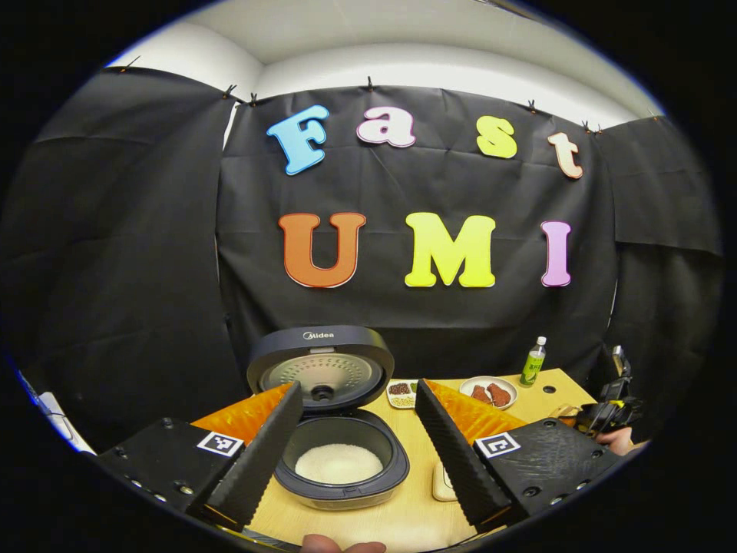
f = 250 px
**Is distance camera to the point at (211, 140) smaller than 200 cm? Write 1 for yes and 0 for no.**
1

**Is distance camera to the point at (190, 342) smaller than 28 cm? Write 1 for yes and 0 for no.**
0

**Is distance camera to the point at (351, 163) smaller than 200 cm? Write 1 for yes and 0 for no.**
1

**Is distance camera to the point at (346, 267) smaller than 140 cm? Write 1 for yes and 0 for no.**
1

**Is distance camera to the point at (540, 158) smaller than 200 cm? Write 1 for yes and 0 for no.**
1

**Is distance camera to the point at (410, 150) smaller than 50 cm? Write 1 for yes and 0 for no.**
0

